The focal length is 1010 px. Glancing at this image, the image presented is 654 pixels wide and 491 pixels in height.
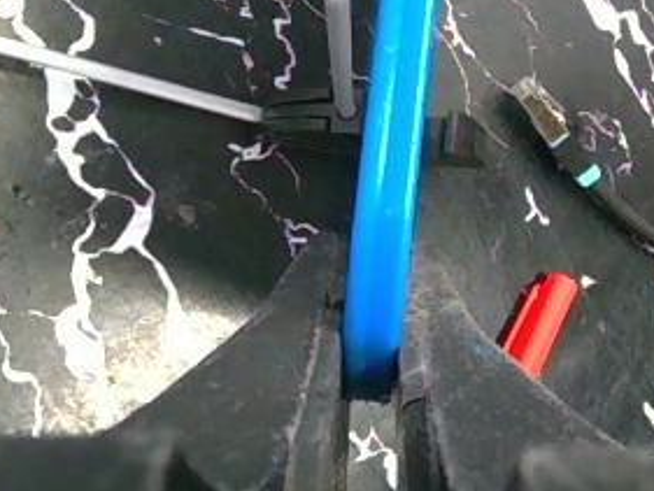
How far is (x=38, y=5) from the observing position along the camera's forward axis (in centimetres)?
27.9

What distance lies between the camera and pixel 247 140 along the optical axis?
12.08 inches

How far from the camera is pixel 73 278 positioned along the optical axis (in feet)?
0.94

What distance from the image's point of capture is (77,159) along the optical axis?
0.936 feet

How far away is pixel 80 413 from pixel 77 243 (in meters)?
0.05

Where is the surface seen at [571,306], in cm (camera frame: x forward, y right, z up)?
(35.9, 8.8, -2.1)

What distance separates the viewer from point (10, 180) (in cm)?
27.8

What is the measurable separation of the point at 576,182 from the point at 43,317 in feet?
0.62

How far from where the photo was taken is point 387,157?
0.12 m

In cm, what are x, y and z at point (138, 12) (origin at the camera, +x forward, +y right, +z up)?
(29.2, -5.5, 6.8)

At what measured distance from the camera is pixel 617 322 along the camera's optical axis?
36.9 centimetres

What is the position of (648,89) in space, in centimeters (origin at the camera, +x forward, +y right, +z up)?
(37.5, 12.3, 6.0)

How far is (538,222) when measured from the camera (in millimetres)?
353

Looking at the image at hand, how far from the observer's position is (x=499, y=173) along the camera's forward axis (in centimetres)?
34.6
